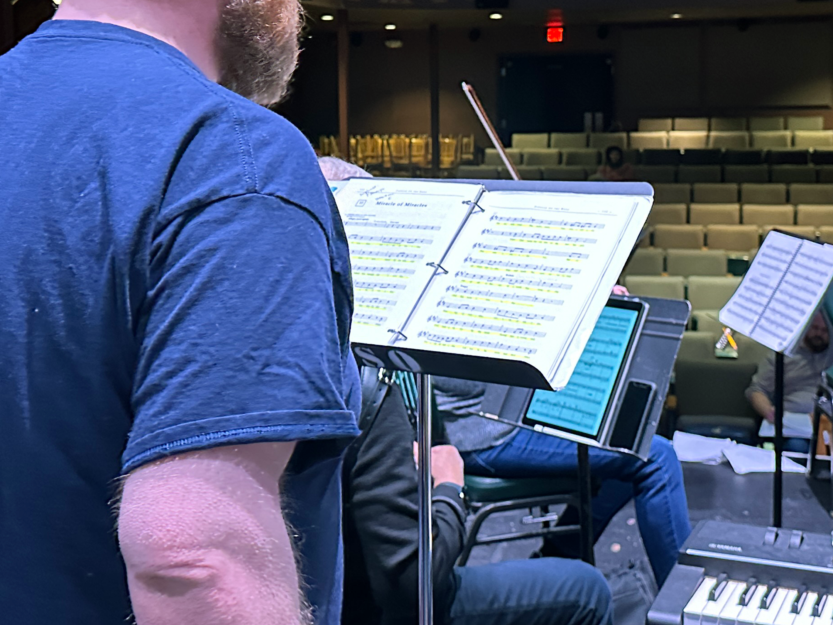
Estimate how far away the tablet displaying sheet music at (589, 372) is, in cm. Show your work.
Opposite edges: (614, 300), (567, 432)
Physical span ~ 29.9 cm
Apparent span = sqrt((614 - 567)**2 + (432 - 300)**2) = 140 px
Focal length ~ 1080 px
Depth = focal length * physical span / apparent span = 1080 * 29.9 / 140 = 230.7 cm
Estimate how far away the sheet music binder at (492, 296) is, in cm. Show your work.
Opposite edges: (335, 202), (650, 210)
Physical span ~ 38.5 cm
Apparent span = sqrt((650 - 335)**2 + (210 - 202)**2) = 315 px
Depth = focal length * physical span / apparent span = 1080 * 38.5 / 315 = 132.0 cm
